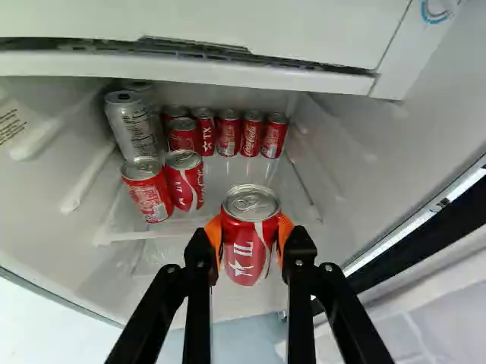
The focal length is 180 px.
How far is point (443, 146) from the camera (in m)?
0.167
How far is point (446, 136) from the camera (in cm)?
16.3
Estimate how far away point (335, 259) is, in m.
0.330
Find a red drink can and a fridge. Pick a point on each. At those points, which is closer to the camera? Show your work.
Red drink can: pixel (250, 206), depth: about 14.7 cm
Fridge: pixel (372, 164), depth: about 24.3 cm
Comparison: 14.7 < 24.3
Closer to the camera: red drink can
